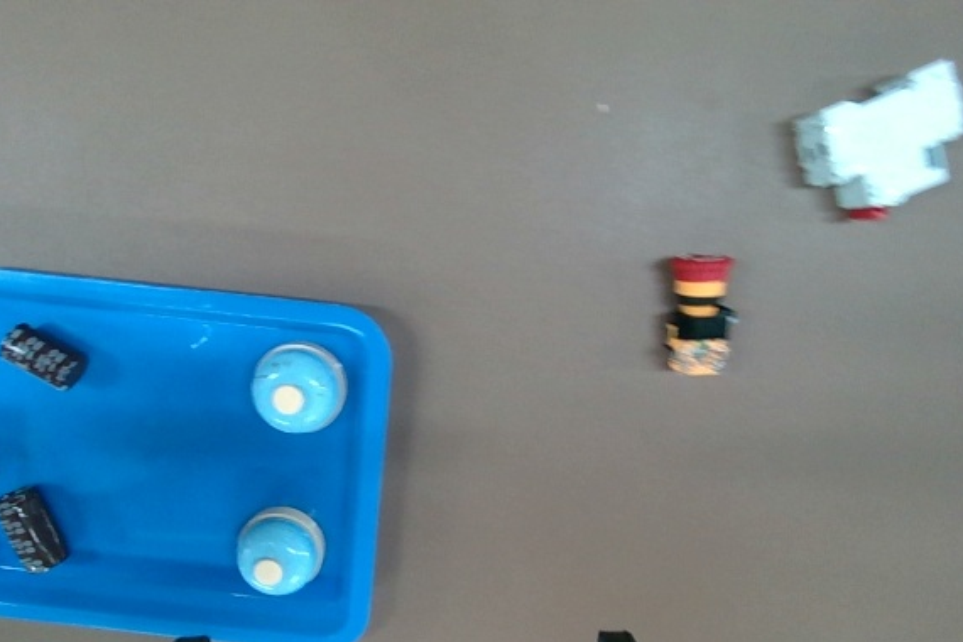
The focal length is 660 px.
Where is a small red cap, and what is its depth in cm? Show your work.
Pixel: (690, 266)
Opposite edges: (671, 267), (730, 267)
Span in the image = 730 - 671 = 59 px
True span ≈ 3.6 cm
Distance = focal length × true span / span in the image = 660 × 3.6 / 59 = 40.3 cm
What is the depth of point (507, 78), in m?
0.416
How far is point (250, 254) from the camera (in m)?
0.449
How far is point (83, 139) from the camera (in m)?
0.433
